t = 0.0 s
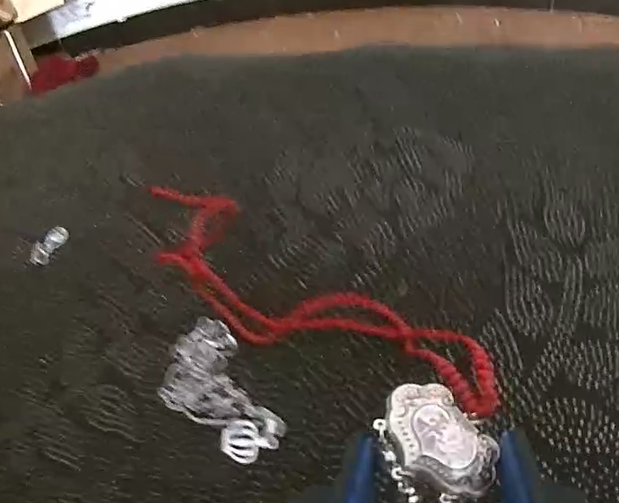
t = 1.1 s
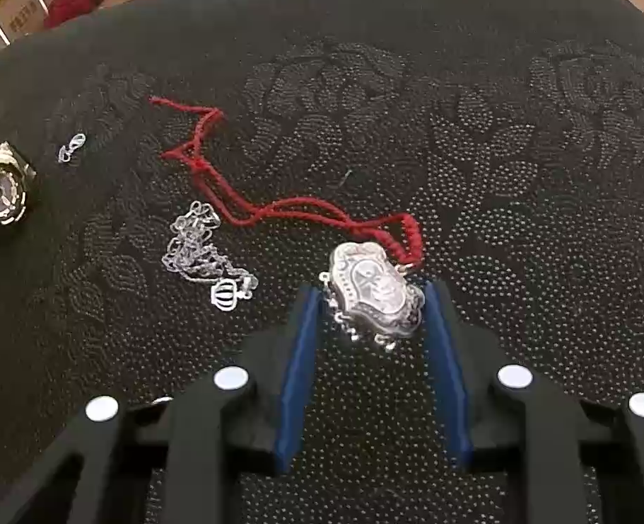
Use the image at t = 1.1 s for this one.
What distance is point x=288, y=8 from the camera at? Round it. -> 10 in
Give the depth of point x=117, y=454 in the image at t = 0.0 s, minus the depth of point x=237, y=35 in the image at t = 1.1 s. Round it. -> -4 in
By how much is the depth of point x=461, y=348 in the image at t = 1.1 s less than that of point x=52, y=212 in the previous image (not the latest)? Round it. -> 7 in
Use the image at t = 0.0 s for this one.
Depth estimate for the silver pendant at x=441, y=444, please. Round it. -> 4 in
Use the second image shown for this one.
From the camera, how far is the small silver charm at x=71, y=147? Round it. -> 10 in
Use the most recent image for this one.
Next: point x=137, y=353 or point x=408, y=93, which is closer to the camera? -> point x=137, y=353
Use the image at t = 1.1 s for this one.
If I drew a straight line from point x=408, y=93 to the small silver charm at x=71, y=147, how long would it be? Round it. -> 8 in
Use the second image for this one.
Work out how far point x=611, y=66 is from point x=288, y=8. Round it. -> 9 in
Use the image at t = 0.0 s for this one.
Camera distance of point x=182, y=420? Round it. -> 7 in
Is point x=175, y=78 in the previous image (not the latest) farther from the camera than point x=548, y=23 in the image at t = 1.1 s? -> yes
